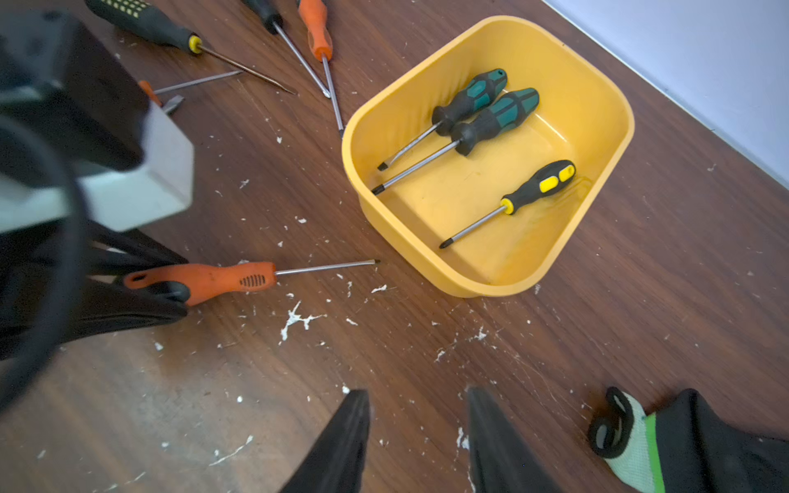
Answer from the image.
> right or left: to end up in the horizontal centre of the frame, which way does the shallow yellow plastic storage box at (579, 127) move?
Left
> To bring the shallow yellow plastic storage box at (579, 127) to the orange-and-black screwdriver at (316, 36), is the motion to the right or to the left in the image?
Left
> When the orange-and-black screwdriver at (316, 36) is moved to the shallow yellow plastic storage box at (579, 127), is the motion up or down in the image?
Down
